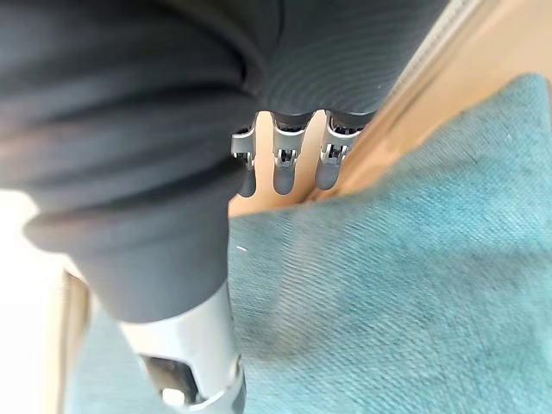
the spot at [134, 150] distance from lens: 4.8 cm.
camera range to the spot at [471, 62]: 15.9 cm.
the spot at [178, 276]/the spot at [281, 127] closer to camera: The spot at [178, 276].
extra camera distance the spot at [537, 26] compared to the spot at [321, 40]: 9.1 cm.
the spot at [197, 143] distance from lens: 5.3 cm.
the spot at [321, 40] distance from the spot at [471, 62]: 16.3 cm.
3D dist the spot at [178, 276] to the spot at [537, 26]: 23.5 cm.
